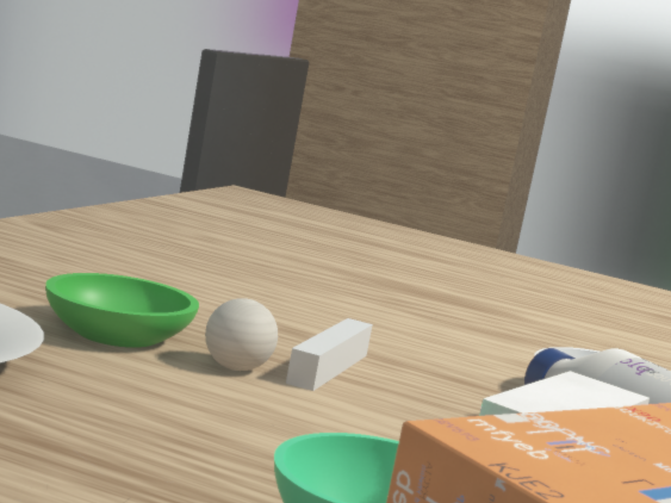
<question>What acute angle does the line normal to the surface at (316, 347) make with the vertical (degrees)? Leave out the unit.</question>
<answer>0</answer>
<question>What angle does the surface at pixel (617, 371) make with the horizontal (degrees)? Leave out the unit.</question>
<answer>34</answer>
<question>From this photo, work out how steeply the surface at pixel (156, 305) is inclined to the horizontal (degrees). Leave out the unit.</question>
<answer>53</answer>
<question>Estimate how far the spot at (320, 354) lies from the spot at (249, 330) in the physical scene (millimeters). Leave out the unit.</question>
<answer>40</answer>
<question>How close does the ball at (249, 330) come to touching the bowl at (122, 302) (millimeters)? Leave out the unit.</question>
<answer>13</answer>
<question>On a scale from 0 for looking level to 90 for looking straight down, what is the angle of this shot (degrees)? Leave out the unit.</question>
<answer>11</answer>
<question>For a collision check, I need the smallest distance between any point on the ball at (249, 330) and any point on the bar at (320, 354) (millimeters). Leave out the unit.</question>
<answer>10</answer>
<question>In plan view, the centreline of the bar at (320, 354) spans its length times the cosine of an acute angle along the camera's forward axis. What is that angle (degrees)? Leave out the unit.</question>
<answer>17</answer>
